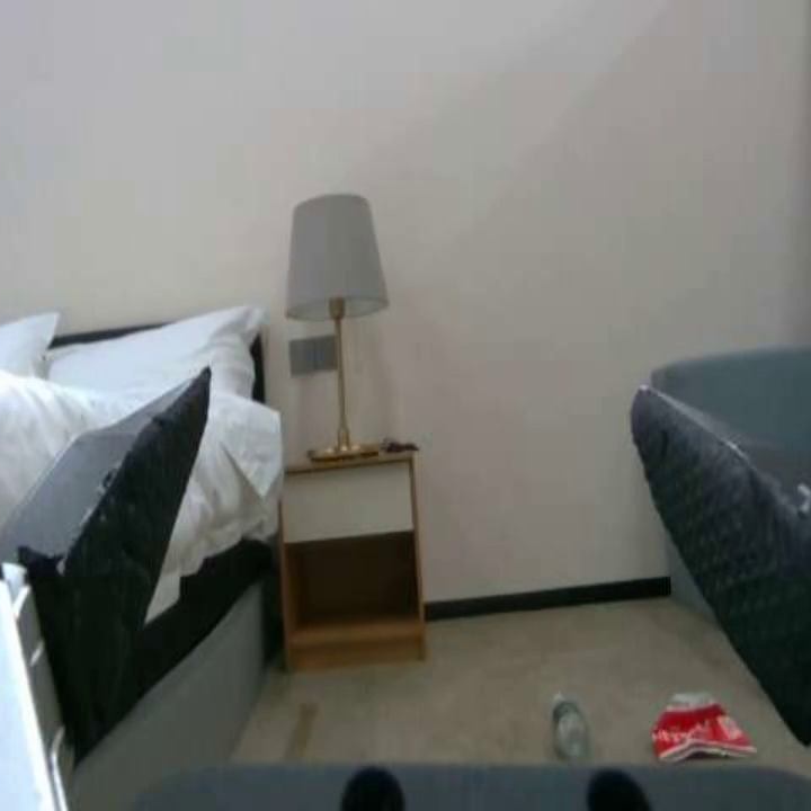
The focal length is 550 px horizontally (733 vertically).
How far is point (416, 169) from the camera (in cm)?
195.4
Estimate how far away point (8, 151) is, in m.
2.007
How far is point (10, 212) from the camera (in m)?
2.007
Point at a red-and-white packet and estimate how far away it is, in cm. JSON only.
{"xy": [701, 727], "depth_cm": 99.3}
